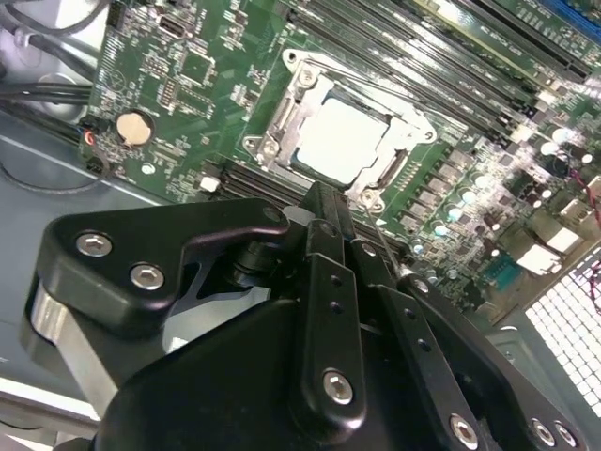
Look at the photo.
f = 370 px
- distance camera the spot at pixel (52,309)
A rough figure will do. Tell me briefly.
- It's about 70mm away.
- what is distance of the cpu located at (340,140) to the camera
A rough figure will do. Tell me briefly.
- Looks like 224mm.
- How far into the scene is the spot at pixel (160,85), counting from the camera? A rough figure will do. Tell me briefly.
- Depth: 218mm.
- Does the spot at pixel (85,346) fall at a range of less than 30mm from the camera? Return a boolean.
- False
- What's the z-distance of the spot at pixel (393,369) from the camera? A rough figure will do. Tell me briefly.
- About 81mm from the camera.
- What depth does the camera see the spot at pixel (475,236) at? A rough figure will do. Tell me briefly.
- Somewhere near 267mm.
- So how far is the cpu located at (340,140) from the spot at pixel (475,236)? A rough figure will do. Tell me briefly.
- It comes to 126mm.
- Between the spot at pixel (160,85) and the spot at pixel (346,132), how far is it? A rough figure will do. Tell me briefly.
- Roughly 113mm in a straight line.
